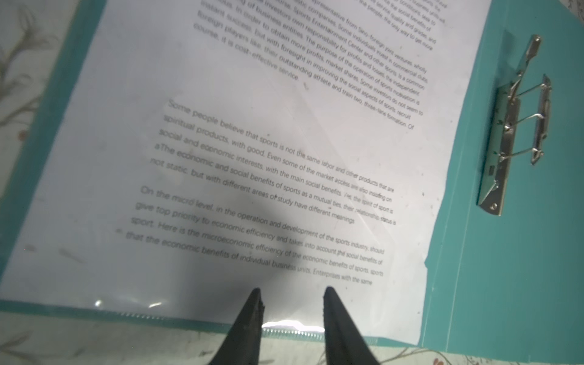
Q: If the gripper moves 71 mm in the direction it points, is it still short of the teal folder at (503, 306), or not? Reply YES or NO.
A: NO
Q: How deep is the metal clip at (508, 105) relative to the fingertips, in the gripper's pointing direction? (in mm)
A: 109 mm
Q: Which horizontal and vertical shift centers the end effector on the metal clip at (508, 105)? (in mm)
A: Right by 175 mm and up by 66 mm
Q: In image terms, is the teal folder at (503, 306) left of the end effector? Reply YES or NO.
A: NO
